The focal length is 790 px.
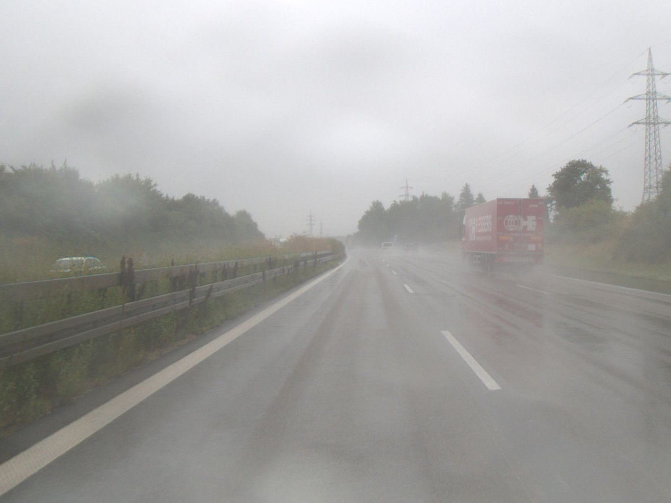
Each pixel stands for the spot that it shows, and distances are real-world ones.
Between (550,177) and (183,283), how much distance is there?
3086 cm

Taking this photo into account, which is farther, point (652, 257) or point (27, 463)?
point (652, 257)

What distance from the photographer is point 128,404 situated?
793 centimetres

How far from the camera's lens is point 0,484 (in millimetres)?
5386

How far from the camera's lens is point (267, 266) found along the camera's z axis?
26.4 m

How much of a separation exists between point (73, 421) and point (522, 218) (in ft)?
121

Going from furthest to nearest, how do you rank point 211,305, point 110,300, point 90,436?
point 211,305 → point 110,300 → point 90,436

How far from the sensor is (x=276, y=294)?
24559mm

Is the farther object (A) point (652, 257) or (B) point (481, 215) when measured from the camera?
(A) point (652, 257)

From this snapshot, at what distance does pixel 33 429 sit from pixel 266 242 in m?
29.1

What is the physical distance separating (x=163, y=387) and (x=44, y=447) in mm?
2580

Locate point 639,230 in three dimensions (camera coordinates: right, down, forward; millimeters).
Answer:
(21775, -1398, 55349)

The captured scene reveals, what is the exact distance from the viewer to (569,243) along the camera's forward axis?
1642 inches

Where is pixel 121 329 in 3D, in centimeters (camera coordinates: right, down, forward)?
(-275, 95, 1047)

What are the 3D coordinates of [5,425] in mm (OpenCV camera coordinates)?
(-2659, 1335, 6631)

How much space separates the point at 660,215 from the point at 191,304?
36891 millimetres

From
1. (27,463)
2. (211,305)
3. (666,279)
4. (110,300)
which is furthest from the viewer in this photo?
(666,279)

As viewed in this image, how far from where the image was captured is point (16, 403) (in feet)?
23.8

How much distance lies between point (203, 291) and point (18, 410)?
27.9 ft

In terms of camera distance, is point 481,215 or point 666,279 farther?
point 481,215

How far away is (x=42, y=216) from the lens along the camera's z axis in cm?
7400

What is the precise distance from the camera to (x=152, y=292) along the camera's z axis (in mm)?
13141

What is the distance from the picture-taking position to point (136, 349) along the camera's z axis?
10236mm
